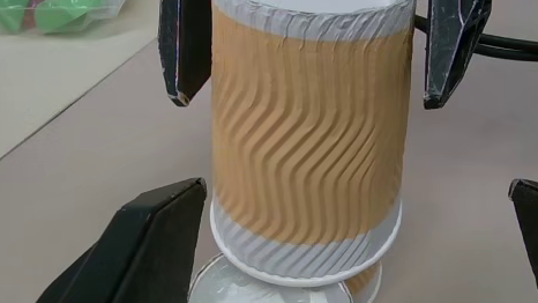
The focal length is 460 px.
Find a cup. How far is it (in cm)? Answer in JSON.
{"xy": [313, 16], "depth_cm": 9.2}
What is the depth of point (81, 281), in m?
0.063
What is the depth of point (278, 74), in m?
0.099
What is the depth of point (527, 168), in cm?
30.9
